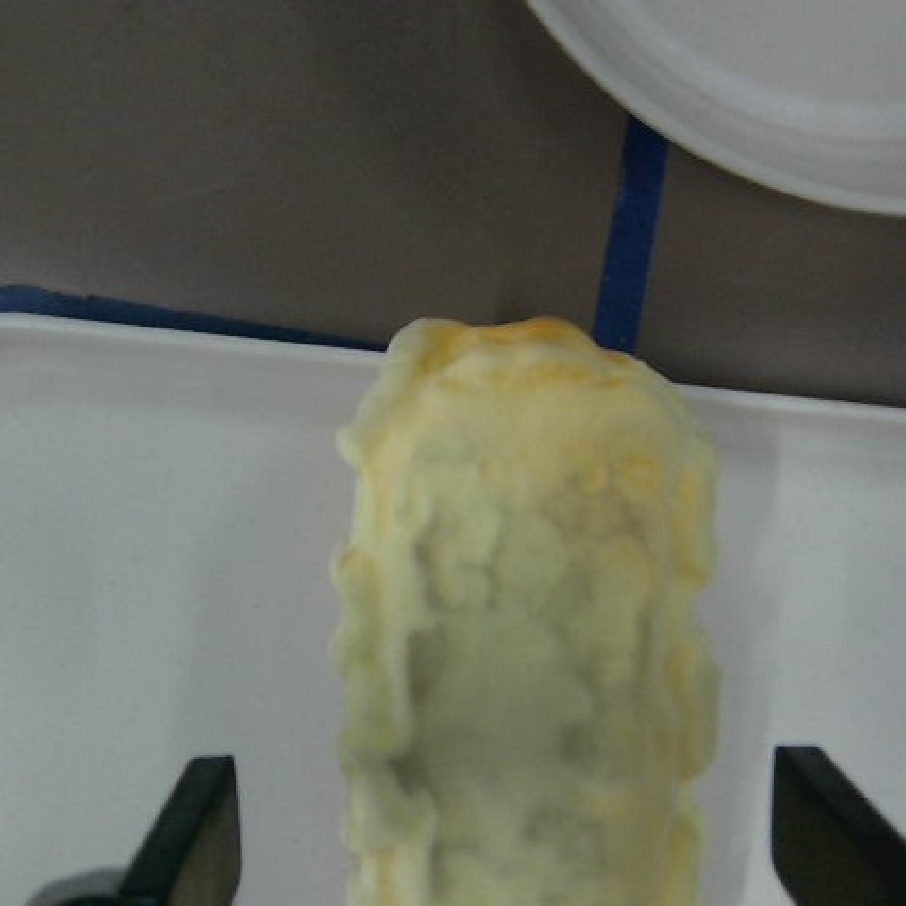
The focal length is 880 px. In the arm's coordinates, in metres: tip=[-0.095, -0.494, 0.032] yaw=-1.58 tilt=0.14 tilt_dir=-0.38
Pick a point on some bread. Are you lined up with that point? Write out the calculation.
Bread: at (518, 623)
Where the gripper would land: (498, 768)
Offset right in the image ≈ 0.003 m
Offset up in the image ≈ 0.029 m
Image right, in the arm's axes = (cos(yaw), sin(yaw)) = (cos(-1.58), sin(-1.58)) = (-0.009, -1.000)
Image up, in the arm's axes = (-sin(yaw), cos(yaw)) = (1.000, -0.009)
Move = offset right × image right + offset up × image up = 0.003 × (-0.009, -1.000) + 0.029 × (1.000, -0.009) = (0.029, -0.003) m
New position = tip + move = (-0.095, -0.494) + (0.029, -0.003) = (-0.066, -0.497) m
Distance to move = √(0.029² + (-0.003)²) = 0.029 m
Lined up (within 0.02 m)? 0.029 ≥ 0.02, so no
